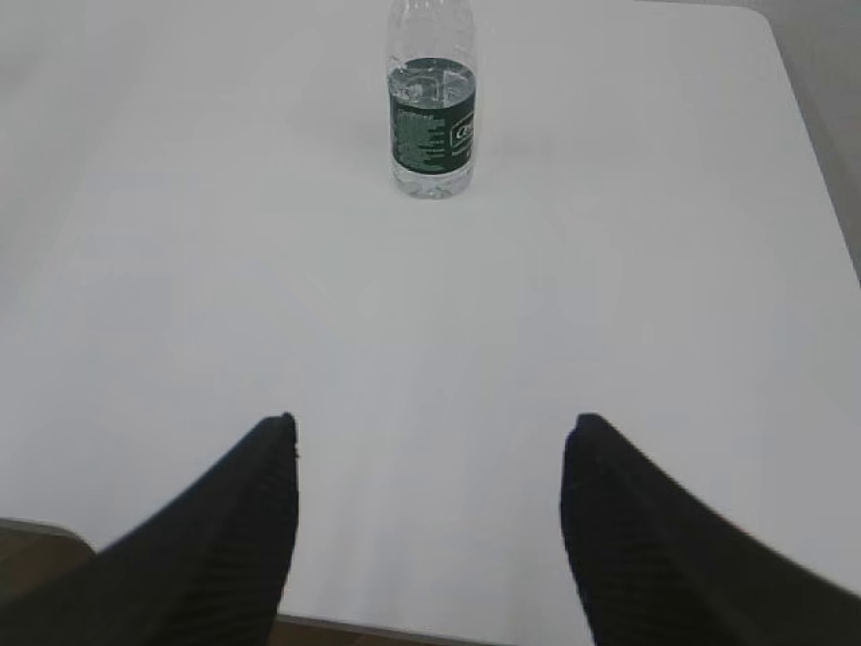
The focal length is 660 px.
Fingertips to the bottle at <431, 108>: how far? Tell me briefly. Around 33.5 cm, I'd say.
